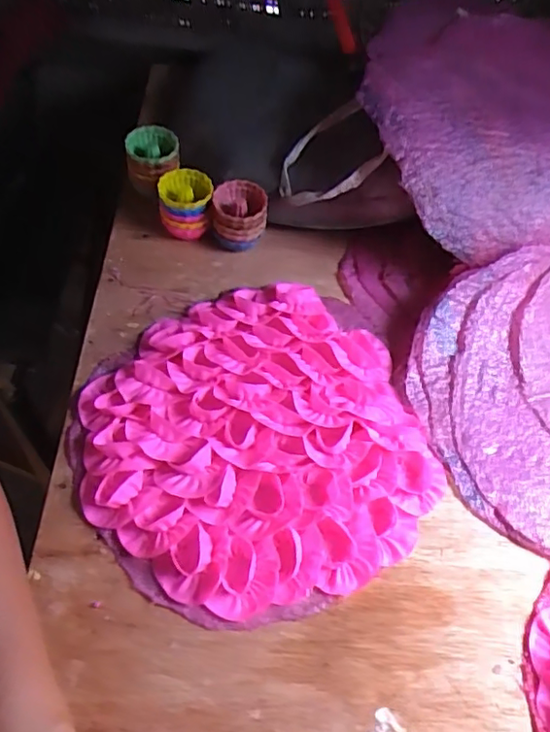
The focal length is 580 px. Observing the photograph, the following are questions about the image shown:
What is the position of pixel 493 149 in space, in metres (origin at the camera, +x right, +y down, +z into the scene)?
(0.240, -0.239, 0.640)

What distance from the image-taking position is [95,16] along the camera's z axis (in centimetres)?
115.9

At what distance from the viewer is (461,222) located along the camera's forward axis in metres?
0.630

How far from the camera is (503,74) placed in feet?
2.443

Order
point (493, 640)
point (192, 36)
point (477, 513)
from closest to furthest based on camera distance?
point (493, 640), point (477, 513), point (192, 36)

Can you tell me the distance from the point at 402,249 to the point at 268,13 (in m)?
0.761

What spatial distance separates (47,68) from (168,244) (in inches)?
22.97

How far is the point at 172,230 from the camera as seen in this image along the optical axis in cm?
70.5

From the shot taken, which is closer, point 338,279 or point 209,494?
point 209,494

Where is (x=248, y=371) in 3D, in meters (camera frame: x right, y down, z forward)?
(-0.027, 0.005, 0.586)

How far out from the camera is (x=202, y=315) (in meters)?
0.632

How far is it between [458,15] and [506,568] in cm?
77.4

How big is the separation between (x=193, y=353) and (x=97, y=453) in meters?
0.136

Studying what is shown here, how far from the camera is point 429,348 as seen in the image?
62.0 centimetres

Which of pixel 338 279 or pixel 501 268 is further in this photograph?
pixel 338 279

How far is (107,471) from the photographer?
526 mm

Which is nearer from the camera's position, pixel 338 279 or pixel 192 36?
pixel 338 279

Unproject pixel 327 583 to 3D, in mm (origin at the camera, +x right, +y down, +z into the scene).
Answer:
(45, 186, 497)

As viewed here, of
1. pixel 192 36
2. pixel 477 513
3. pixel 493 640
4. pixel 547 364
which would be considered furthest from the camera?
pixel 192 36

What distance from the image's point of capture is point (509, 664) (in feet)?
1.578

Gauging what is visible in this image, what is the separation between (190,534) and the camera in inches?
19.62

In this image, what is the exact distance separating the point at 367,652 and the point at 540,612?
0.156 m

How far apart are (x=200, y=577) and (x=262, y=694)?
10.1 cm
